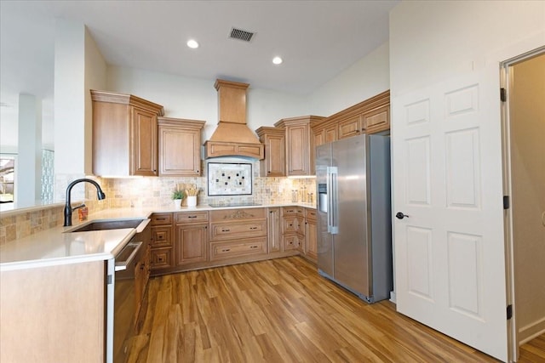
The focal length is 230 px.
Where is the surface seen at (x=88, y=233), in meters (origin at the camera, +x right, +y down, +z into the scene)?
(-1.33, 0.37, 1.69)

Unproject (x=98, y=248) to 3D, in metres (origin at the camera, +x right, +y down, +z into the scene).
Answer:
(-0.96, 0.37, 1.29)

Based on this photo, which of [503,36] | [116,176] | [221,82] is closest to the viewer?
[503,36]

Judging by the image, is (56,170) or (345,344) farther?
(56,170)

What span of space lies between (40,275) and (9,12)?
3.09 metres

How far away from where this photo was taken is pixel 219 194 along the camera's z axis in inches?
163

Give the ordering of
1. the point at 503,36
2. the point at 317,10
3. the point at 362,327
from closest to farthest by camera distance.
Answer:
the point at 503,36, the point at 362,327, the point at 317,10

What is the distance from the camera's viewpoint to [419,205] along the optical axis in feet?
6.82

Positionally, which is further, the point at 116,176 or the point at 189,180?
the point at 189,180

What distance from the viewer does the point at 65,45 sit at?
8.50 ft

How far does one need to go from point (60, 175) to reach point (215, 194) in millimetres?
2047

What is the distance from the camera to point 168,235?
324 centimetres

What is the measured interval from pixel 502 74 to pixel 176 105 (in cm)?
395

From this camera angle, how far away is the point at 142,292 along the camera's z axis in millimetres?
2275

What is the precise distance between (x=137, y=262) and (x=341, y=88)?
3.74 metres

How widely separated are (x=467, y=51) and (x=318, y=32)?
1.61m

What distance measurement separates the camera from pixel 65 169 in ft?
8.36

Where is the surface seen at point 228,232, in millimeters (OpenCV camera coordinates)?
(-672, 783, 3592)

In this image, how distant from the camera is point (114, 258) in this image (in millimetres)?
1251

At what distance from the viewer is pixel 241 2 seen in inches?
92.1

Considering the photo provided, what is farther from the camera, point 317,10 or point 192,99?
point 192,99

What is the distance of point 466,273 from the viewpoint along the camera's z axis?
69.7 inches

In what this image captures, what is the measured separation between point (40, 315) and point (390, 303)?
277 cm
